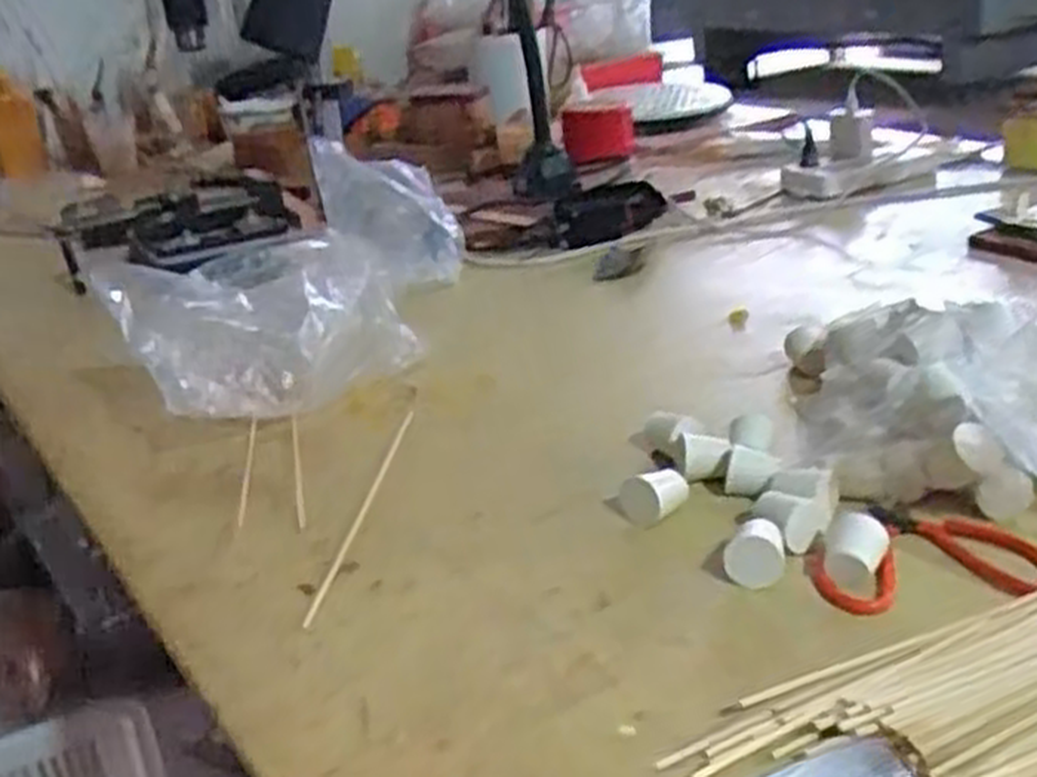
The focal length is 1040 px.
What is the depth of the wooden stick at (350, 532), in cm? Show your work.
Edges: (413, 412), (304, 629)
True size: about 15.0 cm
Size in pixels = sqrt((413 - 304)^2 + (629 - 412)^2) = 243 px
Depth = focal length * true size / size in pixels = 1040 * 15.0 / 243 = 64.2 cm
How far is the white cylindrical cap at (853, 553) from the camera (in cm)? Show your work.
Edges: (853, 510), (853, 588)
True size: about 3.9 cm
Size in pixels = 588 - 510 = 78 px
Depth = focal length * true size / size in pixels = 1040 * 3.9 / 78 = 52.0 cm
